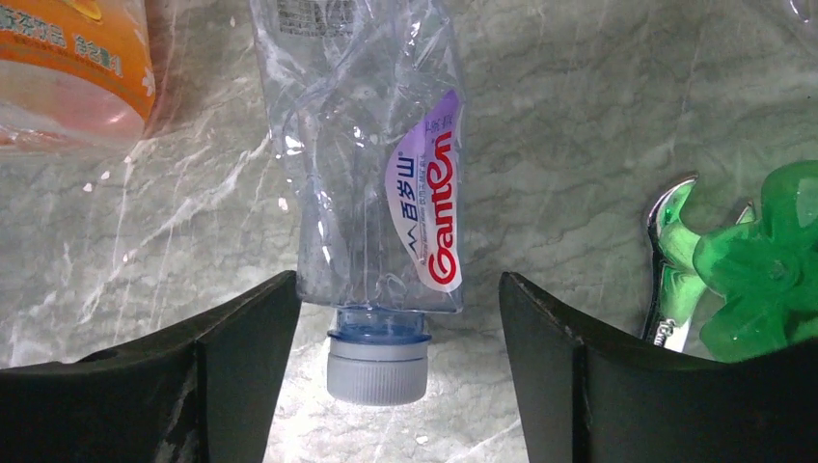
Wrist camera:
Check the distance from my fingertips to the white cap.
It measures 1.5 inches.
